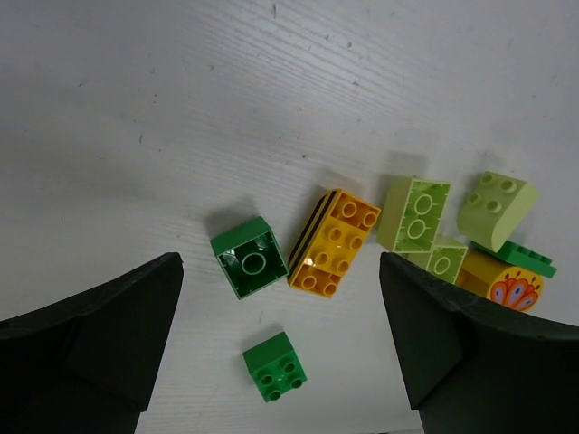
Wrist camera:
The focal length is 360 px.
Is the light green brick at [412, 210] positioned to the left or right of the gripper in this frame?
Right, that's it.

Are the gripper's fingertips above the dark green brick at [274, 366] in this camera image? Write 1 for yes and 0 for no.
1.

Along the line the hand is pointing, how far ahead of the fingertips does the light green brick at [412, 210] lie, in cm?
Roughly 5.9 centimeters ahead of the tips.

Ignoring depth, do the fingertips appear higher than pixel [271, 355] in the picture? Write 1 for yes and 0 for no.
1.

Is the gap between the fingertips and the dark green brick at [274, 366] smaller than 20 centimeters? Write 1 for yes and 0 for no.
1

